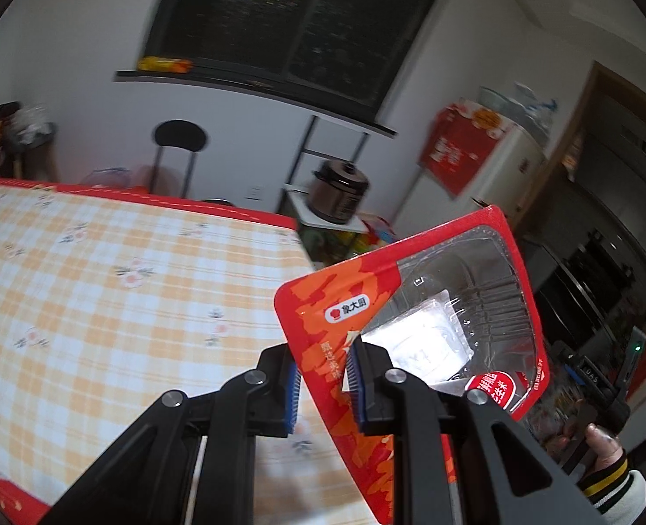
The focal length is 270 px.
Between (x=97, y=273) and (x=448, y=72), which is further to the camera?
(x=448, y=72)

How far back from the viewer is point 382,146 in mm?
1562

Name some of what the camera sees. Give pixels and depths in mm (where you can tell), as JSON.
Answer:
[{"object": "orange checked cloth", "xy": [104, 303], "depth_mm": 309}, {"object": "clear plastic window", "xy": [415, 330]}, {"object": "black chair", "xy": [180, 135], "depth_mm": 870}]

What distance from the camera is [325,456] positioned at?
27.4 centimetres

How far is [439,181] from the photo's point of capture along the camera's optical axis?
1.498m

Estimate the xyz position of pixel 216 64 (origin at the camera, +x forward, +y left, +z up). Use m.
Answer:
(0.996, 0.529, 0.981)

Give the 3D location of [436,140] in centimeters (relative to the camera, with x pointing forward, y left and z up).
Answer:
(149.4, -72.4, 77.7)

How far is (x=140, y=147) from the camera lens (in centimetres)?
103.7

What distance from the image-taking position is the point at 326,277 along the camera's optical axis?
0.369 feet

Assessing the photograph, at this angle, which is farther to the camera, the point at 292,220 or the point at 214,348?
the point at 292,220

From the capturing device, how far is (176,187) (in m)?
1.290

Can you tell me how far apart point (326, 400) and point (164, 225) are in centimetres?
51.8

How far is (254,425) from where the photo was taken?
64 mm

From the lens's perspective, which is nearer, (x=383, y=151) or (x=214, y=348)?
(x=214, y=348)

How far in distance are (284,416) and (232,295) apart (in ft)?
1.272

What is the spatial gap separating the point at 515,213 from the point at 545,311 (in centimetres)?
172.4

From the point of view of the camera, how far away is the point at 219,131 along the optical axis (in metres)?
1.173

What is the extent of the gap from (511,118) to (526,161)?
257 millimetres
